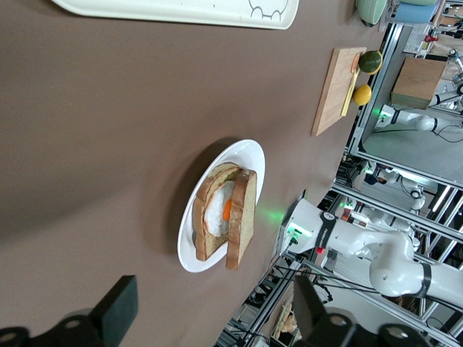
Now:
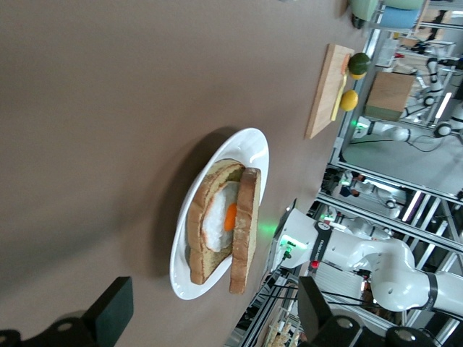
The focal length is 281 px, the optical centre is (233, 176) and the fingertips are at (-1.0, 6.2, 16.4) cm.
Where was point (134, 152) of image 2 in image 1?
[152, 164]
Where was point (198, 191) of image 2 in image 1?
[201, 190]
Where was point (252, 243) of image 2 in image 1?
[248, 231]
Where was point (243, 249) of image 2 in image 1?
[236, 235]
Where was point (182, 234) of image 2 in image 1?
[188, 221]
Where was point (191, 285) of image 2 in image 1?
[196, 261]
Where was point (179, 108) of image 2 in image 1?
[186, 128]
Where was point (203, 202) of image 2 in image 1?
[205, 198]
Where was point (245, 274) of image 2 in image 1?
[238, 255]
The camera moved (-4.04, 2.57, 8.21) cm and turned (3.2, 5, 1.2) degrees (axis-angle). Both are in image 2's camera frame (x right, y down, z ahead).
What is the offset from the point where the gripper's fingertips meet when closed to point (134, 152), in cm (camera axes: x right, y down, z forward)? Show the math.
Match in image 1: (152, 164)
Lens distortion: small
Corrected for the turn = (152, 164) rotated by (-3.2, -5, -1.2) degrees = (125, 182)
Parallax in y = 182 - 152 = 30 px
Pixels from centre = 182 - 176 = 6 px
Depth = (focal length * move down - pixels from centre * move ahead) / parallax = (281 * 2.57 - 6 * 8.21) / 30 = (722.17 - 49.26) / 30 = 672.91 / 30 = 22.4 cm
Right of the camera = (x - centre x) * depth / focal length = (134 - 233) * 22.4 / 281 = -7.9 cm
Down from the camera = (y - centre y) * depth / focal length = (152 - 176) * 22.4 / 281 = -1.9 cm
Offset = (right, down, depth) - fingertips = (-7.9, -1.9, 22.4) - (-1.0, 6.2, 16.4) = (-6.9, -8.1, 6.0) cm
Is that point where the fingertips would close? no
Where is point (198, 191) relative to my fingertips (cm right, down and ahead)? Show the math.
Match in image 1: (201, 190)
Lens distortion: small
Corrected for the turn = (201, 190) rotated by (-3.2, -5, -1.2) degrees = (176, 207)
Parallax in x = 176 - 198 = -22 px
Pixels from centre = 176 - 233 = -57 px
Depth = (focal length * move right - pixels from centre * move ahead) / parallax = (281 * (-4.04) - (-57) * 8.21) / (-22) = (-1135.24 - (-467.97)) / (-22) = -667.27 / (-22) = 30.3 cm
Right of the camera = (x - centre x) * depth / focal length = (198 - 233) * 30.3 / 281 = -3.8 cm
Down from the camera = (y - centre y) * depth / focal length = (191 - 176) * 30.3 / 281 = 1.6 cm
Offset = (right, down, depth) - fingertips = (-3.8, 1.6, 30.3) - (-1.0, 6.2, 16.4) = (-2.8, -4.6, 13.9) cm
Is that point where the fingertips would close? no
